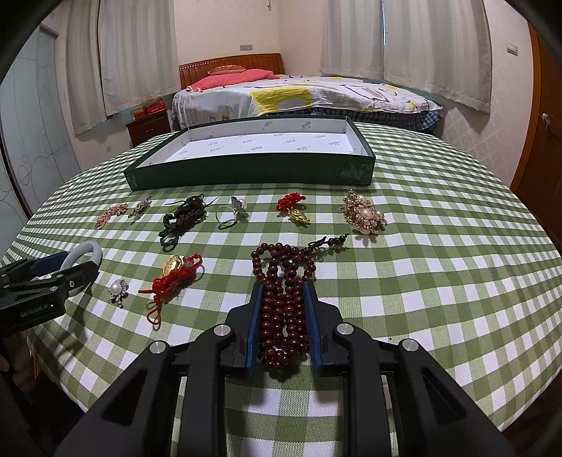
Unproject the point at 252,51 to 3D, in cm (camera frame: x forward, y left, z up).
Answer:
(200.5, 41.2, 236.3)

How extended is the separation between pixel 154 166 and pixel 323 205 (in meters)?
0.21

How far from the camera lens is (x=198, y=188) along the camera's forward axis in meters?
0.24

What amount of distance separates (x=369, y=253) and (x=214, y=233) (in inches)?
4.98

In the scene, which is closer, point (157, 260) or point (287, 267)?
point (287, 267)

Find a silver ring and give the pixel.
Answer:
(230, 213)

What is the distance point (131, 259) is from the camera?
15.7 cm

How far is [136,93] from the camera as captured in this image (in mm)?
1530

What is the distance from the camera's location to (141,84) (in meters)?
1.50

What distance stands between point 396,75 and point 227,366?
6.395ft

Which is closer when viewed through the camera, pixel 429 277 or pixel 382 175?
pixel 429 277

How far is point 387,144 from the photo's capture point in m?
0.33

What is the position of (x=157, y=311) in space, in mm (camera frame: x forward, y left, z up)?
(119, 84, -51)

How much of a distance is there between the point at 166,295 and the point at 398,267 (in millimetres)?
163

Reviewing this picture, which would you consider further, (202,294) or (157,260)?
(157,260)

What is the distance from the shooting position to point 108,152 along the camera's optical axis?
69.34 inches

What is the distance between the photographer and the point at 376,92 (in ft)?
2.98

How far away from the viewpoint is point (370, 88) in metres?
0.95
